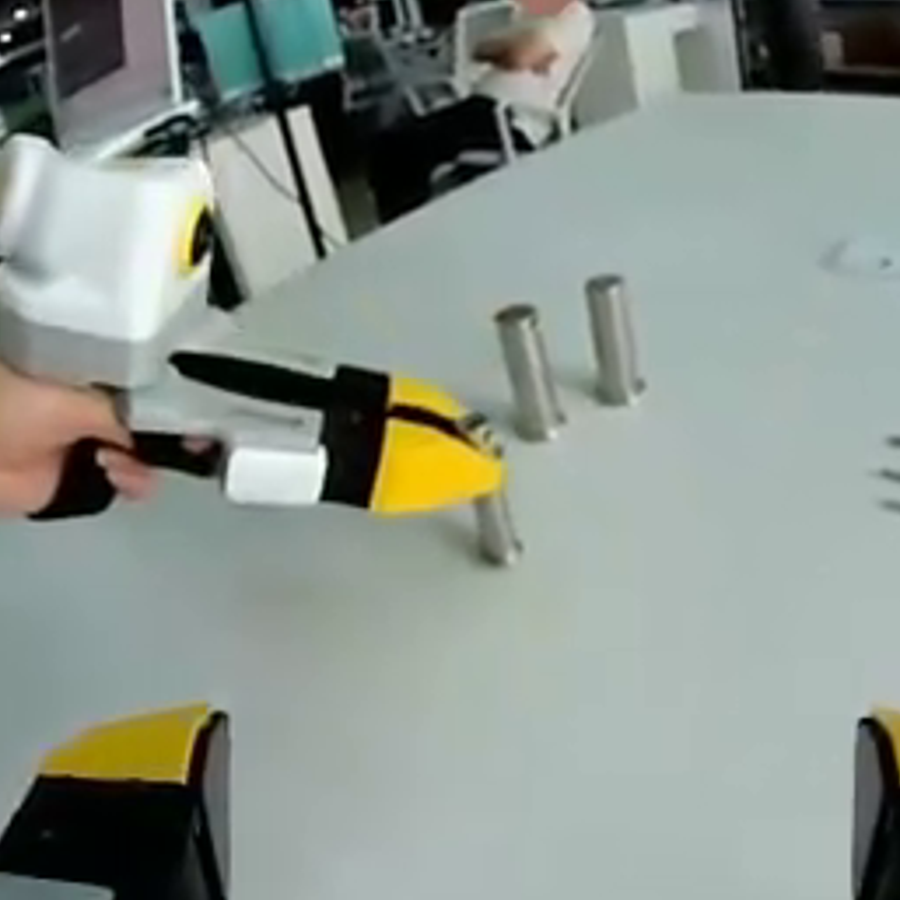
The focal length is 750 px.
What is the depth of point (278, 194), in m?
2.10
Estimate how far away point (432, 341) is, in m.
0.48
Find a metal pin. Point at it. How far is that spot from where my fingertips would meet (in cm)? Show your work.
Where the fingertips would meet: at (524, 735), depth ≈ 12.5 cm
Metal pin: at (541, 414), depth ≈ 35.6 cm
Ahead = object depth - fingertip depth = 35.6 - 12.5 = 23.1 cm
Right of the fingertips ≈ 1.4 cm
Down from the fingertips ≈ -5.2 cm
Straight-line distance = √(ahead² + right² + down²) = √(23.1² + 1.4² + (-5.2)²) = 23.7 cm
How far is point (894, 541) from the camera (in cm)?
25.3
